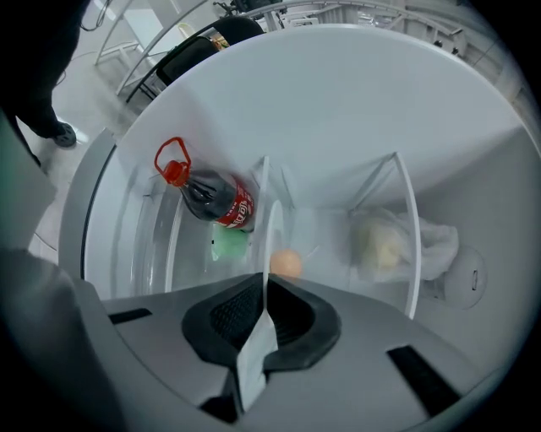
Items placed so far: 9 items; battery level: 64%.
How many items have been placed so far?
9 items

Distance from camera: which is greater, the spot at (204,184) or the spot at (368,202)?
the spot at (368,202)

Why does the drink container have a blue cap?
The cap is actually red, not blue.

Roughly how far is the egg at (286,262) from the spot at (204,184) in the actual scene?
0.164m

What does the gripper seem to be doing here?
Handling items in a white compartmented container

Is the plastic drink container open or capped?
It is capped.

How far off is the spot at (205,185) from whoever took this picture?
0.184m

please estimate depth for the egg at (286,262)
0.138m

